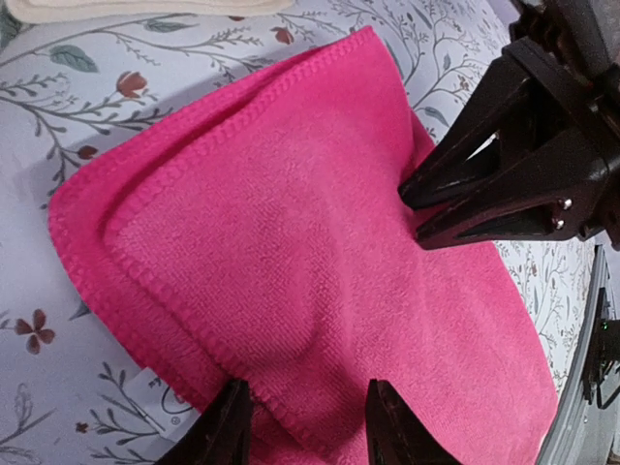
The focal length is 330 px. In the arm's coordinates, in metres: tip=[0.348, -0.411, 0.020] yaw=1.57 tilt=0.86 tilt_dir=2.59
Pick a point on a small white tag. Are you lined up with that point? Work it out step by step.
Small white tag: at (160, 398)
Going straight down, the gripper lands at: (301, 392)
Error right in the picture ~ -0.043 m
Error up in the picture ~ -0.002 m
Picture right, in the arm's axes = (cos(yaw), sin(yaw)) = (cos(1.57), sin(1.57)) = (0.001, 1.000)
Picture up, in the arm's axes = (-sin(yaw), cos(yaw)) = (-1.000, 0.001)
Move = error right * picture right + error up * picture up = -0.043 * (0.001, 1.000) + (-0.002) * (-1.000, 0.001) = (0.002, -0.043) m
Goal = tip + move = (0.348, -0.411) + (0.002, -0.043) = (0.350, -0.454) m
Distance to move = sqrt(0.002**2 + (-0.043)**2) = 0.043 m
Lined up (within 0.02 m)? 0.043 >= 0.02, so no
